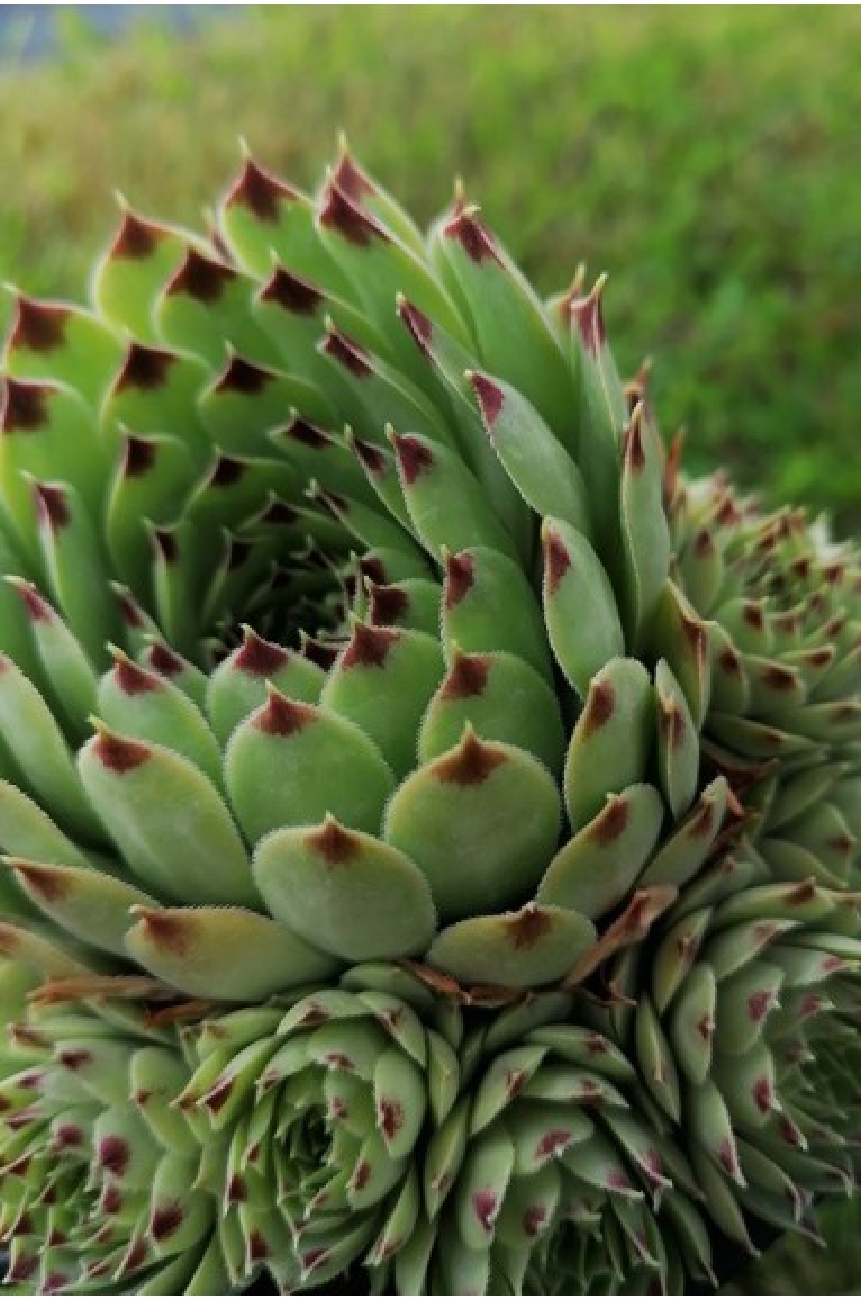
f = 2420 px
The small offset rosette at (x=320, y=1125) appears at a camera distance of 280 mm.
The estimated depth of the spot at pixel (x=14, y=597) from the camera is 303 mm.
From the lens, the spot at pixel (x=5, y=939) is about 282 mm away.
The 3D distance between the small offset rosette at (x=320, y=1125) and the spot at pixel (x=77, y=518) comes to 83 mm.
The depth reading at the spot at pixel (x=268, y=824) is 276 mm.
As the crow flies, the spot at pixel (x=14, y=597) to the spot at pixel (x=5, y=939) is 46 mm.
